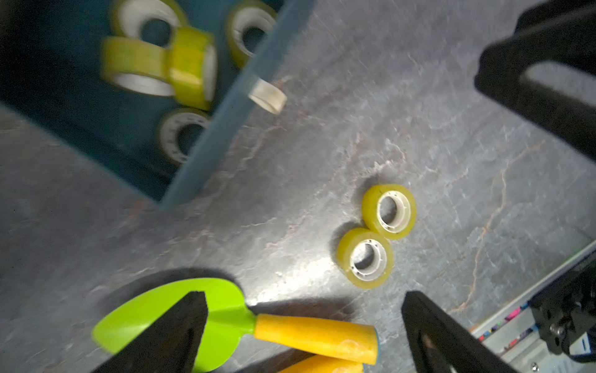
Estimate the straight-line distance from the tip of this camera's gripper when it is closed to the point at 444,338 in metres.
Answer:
0.054

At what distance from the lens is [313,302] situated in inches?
7.70

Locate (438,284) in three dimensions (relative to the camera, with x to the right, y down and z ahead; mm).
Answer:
(147, 100, 223)

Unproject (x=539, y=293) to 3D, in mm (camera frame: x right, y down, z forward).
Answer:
(287, 124, 251)

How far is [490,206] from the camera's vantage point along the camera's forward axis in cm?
23.7

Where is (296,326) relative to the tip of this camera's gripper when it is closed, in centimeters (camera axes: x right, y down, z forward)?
(-0.4, 5.9, 7.7)

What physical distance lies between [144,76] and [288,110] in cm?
10.7

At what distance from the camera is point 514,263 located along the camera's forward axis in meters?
0.244

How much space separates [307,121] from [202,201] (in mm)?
114

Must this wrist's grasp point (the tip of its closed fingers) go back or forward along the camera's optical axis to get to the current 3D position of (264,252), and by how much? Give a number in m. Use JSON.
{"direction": "forward", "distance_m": 0.091}

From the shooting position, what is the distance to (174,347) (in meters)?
0.080

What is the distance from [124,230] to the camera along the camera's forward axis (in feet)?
0.541

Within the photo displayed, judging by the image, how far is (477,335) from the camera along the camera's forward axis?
0.769 feet

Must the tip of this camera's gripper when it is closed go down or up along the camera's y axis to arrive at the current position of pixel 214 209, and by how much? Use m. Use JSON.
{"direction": "up", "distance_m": 0.029}

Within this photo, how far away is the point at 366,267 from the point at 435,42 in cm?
23.0

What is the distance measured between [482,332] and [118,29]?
16.84 inches

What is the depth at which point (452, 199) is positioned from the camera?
0.226 m

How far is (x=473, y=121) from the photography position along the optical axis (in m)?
0.231

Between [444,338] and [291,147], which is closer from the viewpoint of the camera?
[444,338]

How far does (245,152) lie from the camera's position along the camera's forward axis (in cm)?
18.3

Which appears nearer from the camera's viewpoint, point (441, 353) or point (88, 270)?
point (441, 353)

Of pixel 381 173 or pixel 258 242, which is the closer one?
pixel 258 242

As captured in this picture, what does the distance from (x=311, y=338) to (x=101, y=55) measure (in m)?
0.262

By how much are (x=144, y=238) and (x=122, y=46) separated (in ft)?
0.417

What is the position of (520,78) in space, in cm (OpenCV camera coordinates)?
(6.6, -2.9, 6.2)
